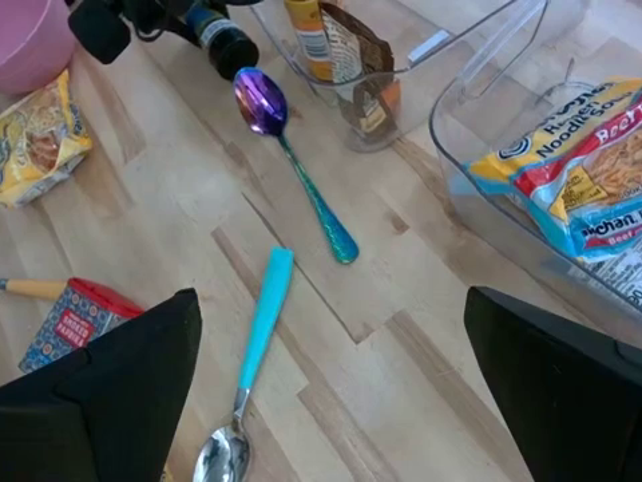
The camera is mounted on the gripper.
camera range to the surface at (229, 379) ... 33.5cm
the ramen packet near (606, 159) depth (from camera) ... 25.3cm
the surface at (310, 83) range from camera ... 40.3cm
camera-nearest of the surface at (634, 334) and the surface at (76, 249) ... the surface at (634, 334)
